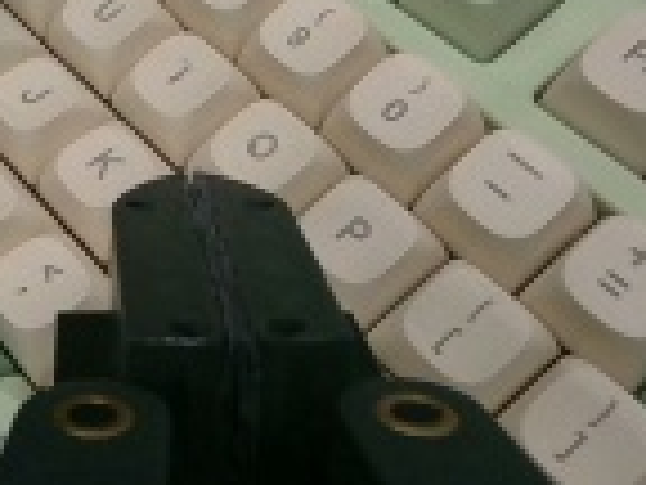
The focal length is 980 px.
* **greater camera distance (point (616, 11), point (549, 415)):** Point (616, 11)
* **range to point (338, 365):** 7.6 cm
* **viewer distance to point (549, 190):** 13.8 cm
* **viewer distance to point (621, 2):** 16.2 cm
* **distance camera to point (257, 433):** 7.5 cm
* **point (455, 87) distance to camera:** 14.6 cm
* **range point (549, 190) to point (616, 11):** 4.0 cm
